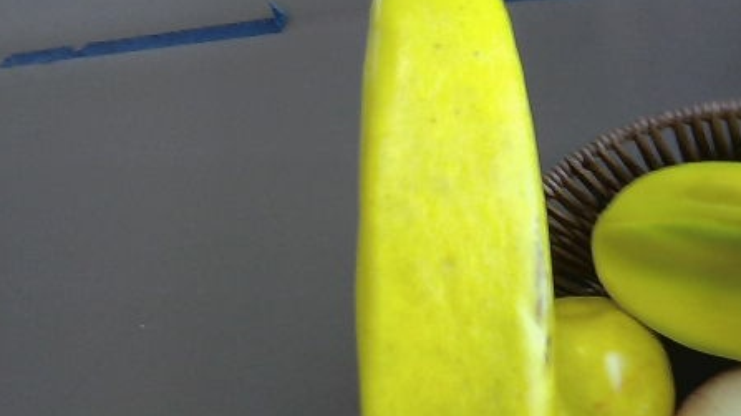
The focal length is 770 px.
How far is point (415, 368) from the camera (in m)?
0.112
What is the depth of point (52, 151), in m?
0.543
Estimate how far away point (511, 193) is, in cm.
11.4
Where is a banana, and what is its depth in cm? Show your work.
Pixel: (455, 272)
Edges: (358, 253), (547, 253)
Size in pixels = 547 - 358 = 189 px
Physical size: about 2.8 cm
Depth = focal length * physical size / size in pixels = 770 * 2.8 / 189 = 11.4 cm
